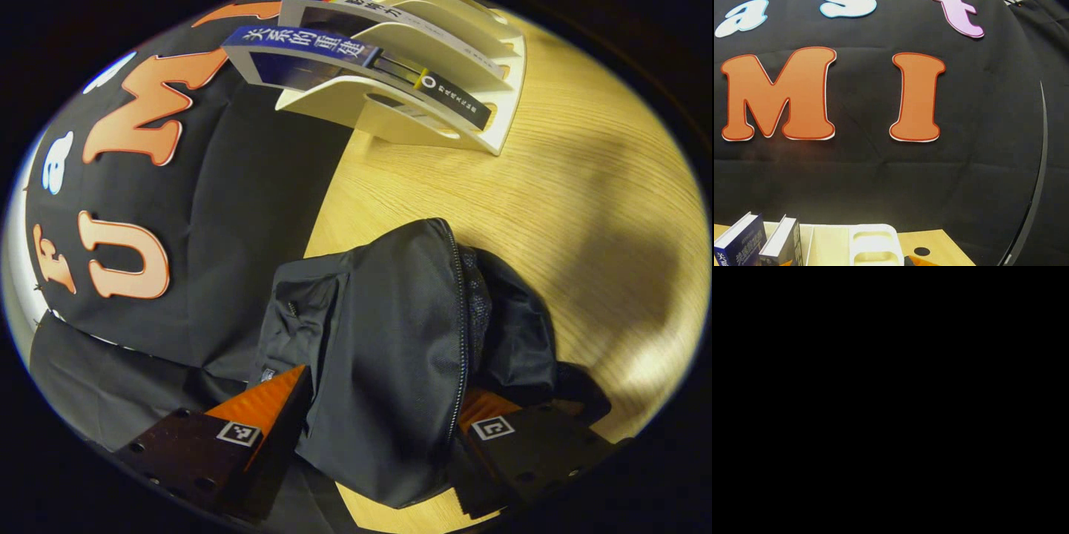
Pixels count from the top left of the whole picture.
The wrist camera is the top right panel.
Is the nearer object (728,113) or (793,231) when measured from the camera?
(793,231)

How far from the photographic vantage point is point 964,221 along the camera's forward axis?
2.310 ft

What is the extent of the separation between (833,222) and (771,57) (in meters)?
0.636

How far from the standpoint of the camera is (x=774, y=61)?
495 mm

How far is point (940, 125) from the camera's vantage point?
634 millimetres

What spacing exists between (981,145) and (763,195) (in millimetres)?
769

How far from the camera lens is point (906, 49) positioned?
58.6 cm

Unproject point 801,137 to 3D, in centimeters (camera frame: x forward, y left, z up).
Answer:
(53.2, 25.0, -1.0)

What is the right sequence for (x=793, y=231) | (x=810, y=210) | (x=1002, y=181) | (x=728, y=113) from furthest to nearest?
1. (x=1002, y=181)
2. (x=810, y=210)
3. (x=728, y=113)
4. (x=793, y=231)

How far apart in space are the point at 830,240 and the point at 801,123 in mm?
362

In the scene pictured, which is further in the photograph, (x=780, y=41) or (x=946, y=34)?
(x=946, y=34)

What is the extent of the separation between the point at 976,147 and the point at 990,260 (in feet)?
2.248

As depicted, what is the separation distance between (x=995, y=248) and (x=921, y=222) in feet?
1.660

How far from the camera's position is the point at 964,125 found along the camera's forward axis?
0.657 m

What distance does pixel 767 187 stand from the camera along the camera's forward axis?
1.729 ft

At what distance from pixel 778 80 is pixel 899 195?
54.5 cm

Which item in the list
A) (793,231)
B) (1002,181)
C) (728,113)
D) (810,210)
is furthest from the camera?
(1002,181)

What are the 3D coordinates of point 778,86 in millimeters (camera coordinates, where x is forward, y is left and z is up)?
(500, 303, 166)

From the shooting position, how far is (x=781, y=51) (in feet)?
1.639

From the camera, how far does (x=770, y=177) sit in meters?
0.526

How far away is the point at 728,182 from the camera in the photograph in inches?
19.30

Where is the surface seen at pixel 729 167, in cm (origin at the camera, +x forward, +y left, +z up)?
(48.7, 50.9, -10.0)

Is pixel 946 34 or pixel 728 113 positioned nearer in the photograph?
pixel 728 113
